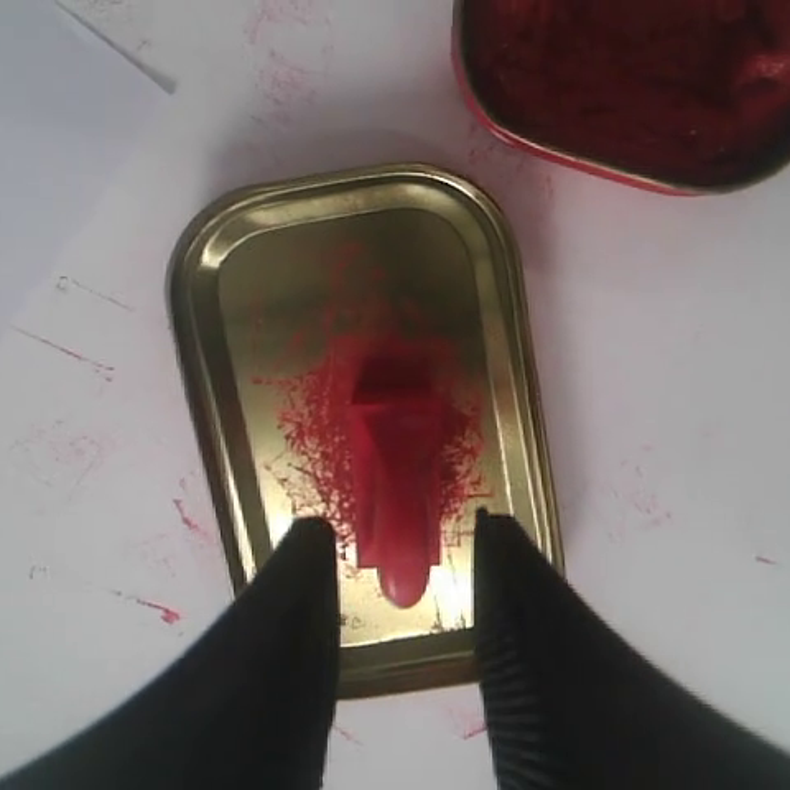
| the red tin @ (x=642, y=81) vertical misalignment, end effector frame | up 6.6 cm |
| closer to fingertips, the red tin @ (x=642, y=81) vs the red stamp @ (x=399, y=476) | the red stamp |
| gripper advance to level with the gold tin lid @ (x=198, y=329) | 8.9 cm |
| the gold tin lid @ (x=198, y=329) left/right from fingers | left 5.0 cm |
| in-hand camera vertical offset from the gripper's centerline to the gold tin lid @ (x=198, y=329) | up 0.8 cm |
